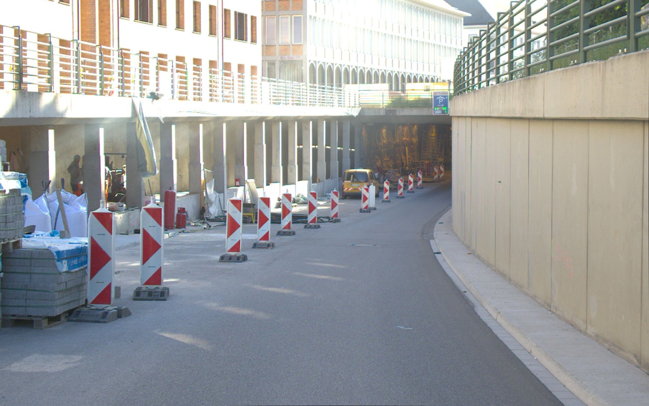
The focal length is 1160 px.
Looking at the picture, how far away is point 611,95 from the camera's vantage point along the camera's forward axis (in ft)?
31.7

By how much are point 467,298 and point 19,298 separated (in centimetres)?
632

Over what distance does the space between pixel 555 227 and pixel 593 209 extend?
2.19 m

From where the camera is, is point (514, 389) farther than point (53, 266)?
No

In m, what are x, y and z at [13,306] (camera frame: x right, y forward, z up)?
(-3.13, 11.73, -1.08)

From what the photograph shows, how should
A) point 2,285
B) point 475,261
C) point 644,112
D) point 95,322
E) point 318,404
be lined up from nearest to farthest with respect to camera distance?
1. point 318,404
2. point 644,112
3. point 2,285
4. point 95,322
5. point 475,261

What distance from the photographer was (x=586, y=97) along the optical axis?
421 inches

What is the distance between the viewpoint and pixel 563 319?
40.3 feet

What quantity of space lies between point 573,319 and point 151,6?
59814 millimetres

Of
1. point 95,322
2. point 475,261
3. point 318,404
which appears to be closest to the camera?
point 318,404

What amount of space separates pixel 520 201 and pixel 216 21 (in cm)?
6403

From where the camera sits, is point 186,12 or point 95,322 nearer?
point 95,322

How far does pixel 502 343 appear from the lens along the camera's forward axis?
36.5ft

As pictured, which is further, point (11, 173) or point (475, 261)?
point (475, 261)

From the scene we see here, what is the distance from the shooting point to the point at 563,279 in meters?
12.6

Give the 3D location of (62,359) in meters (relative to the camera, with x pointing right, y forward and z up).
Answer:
(-2.23, 9.93, -1.36)

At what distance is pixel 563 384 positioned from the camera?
8970 mm

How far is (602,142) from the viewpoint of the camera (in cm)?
1043

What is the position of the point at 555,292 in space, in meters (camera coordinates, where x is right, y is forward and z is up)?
(2.62, 13.00, -1.04)

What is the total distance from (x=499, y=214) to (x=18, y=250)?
995cm

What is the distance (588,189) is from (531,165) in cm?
421

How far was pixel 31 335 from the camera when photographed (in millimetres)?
11405

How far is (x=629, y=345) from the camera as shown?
9431 mm
